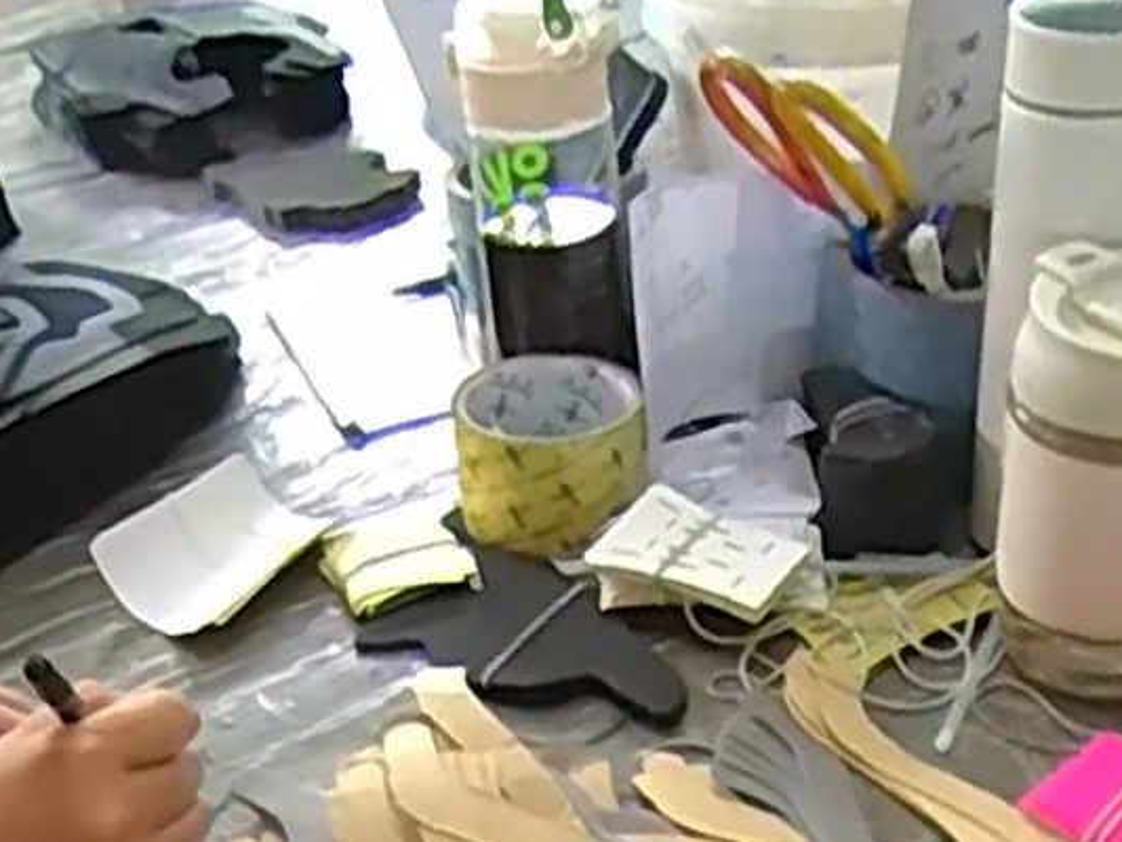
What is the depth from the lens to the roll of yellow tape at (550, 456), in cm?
72.7
